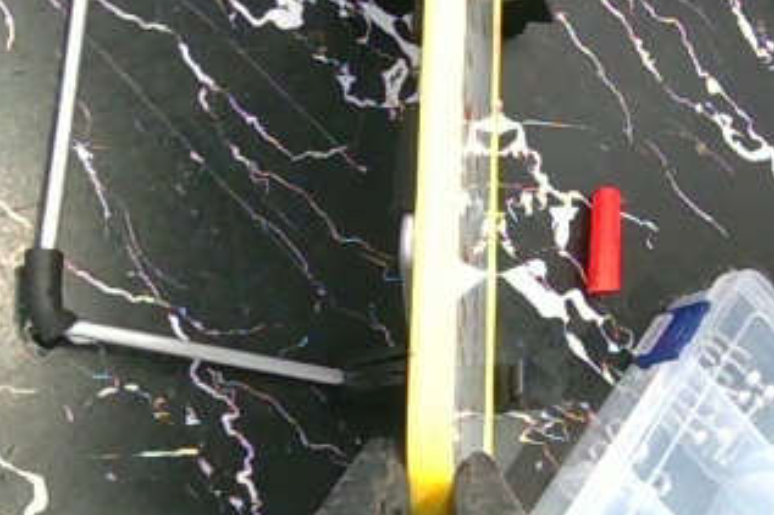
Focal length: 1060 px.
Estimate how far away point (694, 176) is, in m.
0.445
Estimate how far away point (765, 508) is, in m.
0.383
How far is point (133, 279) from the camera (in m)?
0.318
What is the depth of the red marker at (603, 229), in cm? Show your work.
True size: about 4.1 cm
Opposite edges: (603, 189), (603, 294)
Size in pixels = 294 - 189 = 105 px
Depth = focal length * true size / size in pixels = 1060 * 4.1 / 105 = 41.4 cm
